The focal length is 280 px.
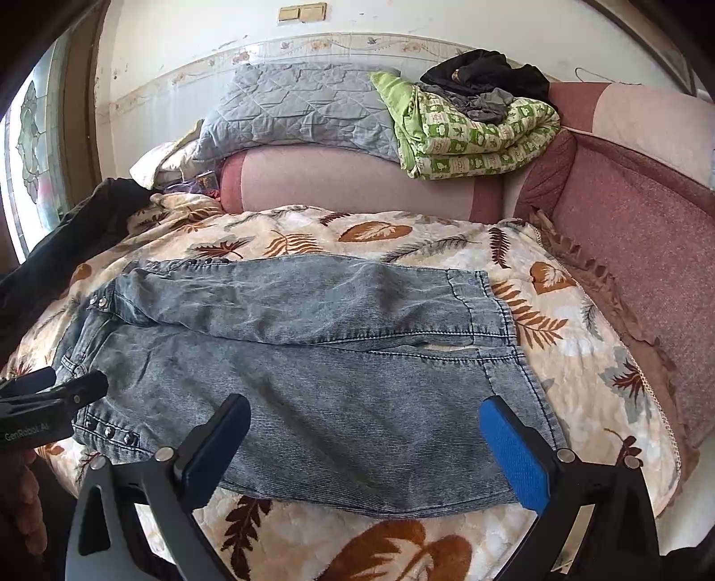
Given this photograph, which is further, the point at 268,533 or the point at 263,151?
the point at 263,151

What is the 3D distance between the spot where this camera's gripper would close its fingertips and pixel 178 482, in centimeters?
9.3

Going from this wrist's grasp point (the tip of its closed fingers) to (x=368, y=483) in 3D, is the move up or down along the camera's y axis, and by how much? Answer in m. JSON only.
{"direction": "down", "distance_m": 0.086}

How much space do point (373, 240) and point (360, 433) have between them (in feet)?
1.24

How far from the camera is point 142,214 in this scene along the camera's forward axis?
603 millimetres

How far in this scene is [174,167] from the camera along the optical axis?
580 mm

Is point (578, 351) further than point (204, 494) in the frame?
Yes

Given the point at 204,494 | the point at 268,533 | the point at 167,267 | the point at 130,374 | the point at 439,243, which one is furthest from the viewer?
the point at 439,243

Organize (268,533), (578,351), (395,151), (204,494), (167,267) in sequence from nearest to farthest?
(204,494)
(268,533)
(578,351)
(167,267)
(395,151)

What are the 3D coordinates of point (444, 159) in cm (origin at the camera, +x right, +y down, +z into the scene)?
(18.5, -34.6, 52.2)

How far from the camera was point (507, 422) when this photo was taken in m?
0.09

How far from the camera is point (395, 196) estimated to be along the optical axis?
63.5 cm

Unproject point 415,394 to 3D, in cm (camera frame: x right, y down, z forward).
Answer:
(4.8, 7.0, 23.3)

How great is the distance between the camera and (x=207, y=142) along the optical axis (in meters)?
0.56

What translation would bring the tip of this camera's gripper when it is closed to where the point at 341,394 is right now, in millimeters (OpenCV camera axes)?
(-20, 34, 109)

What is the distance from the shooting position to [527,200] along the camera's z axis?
60.6 cm

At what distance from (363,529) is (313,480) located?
5.3 centimetres

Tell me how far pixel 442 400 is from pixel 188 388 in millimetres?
232

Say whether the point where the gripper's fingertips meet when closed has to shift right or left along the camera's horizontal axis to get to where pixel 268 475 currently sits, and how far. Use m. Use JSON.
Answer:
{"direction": "left", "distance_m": 0.067}

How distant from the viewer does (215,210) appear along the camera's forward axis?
642 mm

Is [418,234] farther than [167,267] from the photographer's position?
Yes

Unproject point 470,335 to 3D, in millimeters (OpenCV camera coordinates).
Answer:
(124, 23, 295)

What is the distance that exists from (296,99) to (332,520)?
80.6cm

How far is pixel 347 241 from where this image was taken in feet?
1.60

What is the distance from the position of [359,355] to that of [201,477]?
8.61 inches

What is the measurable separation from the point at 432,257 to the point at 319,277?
0.21 meters

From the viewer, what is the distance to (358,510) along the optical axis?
0.15m
